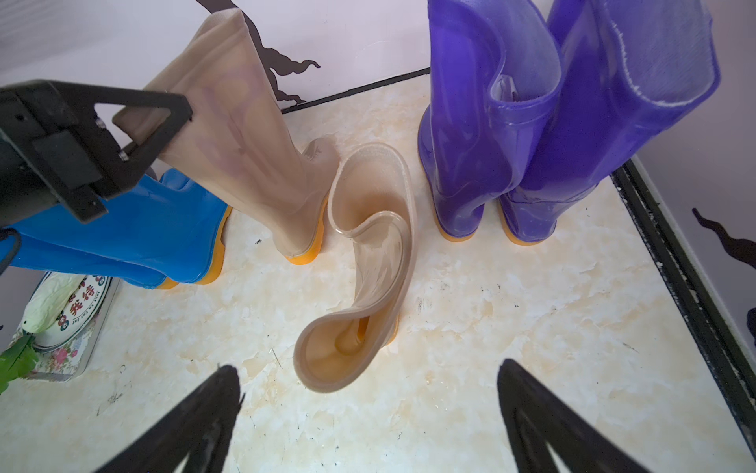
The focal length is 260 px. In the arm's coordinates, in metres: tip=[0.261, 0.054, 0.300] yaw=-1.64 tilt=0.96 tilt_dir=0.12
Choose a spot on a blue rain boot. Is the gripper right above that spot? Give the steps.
Blue rain boot: at (158, 230)
Spot straight below the gripper: (426, 375)
Offset right in the picture ≈ -0.356 m
Offset up in the picture ≈ 0.171 m
Picture right, in the arm's axes = (cos(yaw), sin(yaw)) = (cos(-1.64), sin(-1.64)) = (-0.069, -0.998)
Picture up, in the arm's axes = (-sin(yaw), cos(yaw)) = (0.998, -0.069)
Move = offset right * picture right + offset up * picture up = -0.356 * (-0.069, -0.998) + 0.171 * (0.998, -0.069) = (0.195, 0.343) m
Goal = tip + move = (0.261, 0.054) + (0.195, 0.343) = (0.456, 0.397) m
Distance to move = sqrt(0.195^2 + 0.343^2) = 0.395 m
Lined up (within 0.02 m)? 0.395 >= 0.02, so no
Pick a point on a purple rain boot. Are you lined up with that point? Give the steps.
Purple rain boot: at (642, 69)
Spot straight below the gripper: (426, 375)
Offset right in the picture ≈ 0.147 m
Offset up in the picture ≈ 0.139 m
Picture right, in the arm's axes = (cos(yaw), sin(yaw)) = (cos(-1.64), sin(-1.64)) = (-0.069, -0.998)
Picture up, in the arm's axes = (-sin(yaw), cos(yaw)) = (0.998, -0.069)
Move = offset right * picture right + offset up * picture up = 0.147 * (-0.069, -0.998) + 0.139 * (0.998, -0.069) = (0.129, -0.156) m
Goal = tip + move = (0.261, 0.054) + (0.129, -0.156) = (0.390, -0.102) m
Distance to move = sqrt(0.129^2 + (-0.156)^2) = 0.202 m
Lined up (within 0.02 m)? 0.202 >= 0.02, so no
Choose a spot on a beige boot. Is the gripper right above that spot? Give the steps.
Beige boot: at (234, 151)
Spot straight below the gripper: (426, 375)
Offset right in the picture ≈ -0.154 m
Offset up in the picture ≈ 0.183 m
Picture right, in the arm's axes = (cos(yaw), sin(yaw)) = (cos(-1.64), sin(-1.64)) = (-0.069, -0.998)
Picture up, in the arm's axes = (-sin(yaw), cos(yaw)) = (0.998, -0.069)
Move = offset right * picture right + offset up * picture up = -0.154 * (-0.069, -0.998) + 0.183 * (0.998, -0.069) = (0.193, 0.141) m
Goal = tip + move = (0.261, 0.054) + (0.193, 0.141) = (0.454, 0.195) m
Distance to move = sqrt(0.193^2 + 0.141^2) = 0.239 m
Lined up (within 0.02 m)? 0.239 >= 0.02, so no
